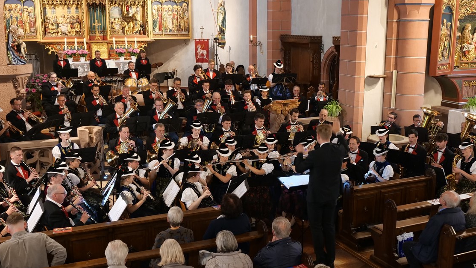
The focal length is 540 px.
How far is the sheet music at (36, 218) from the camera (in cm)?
635.2
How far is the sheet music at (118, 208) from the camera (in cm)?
665.6
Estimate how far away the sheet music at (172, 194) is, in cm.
742.2
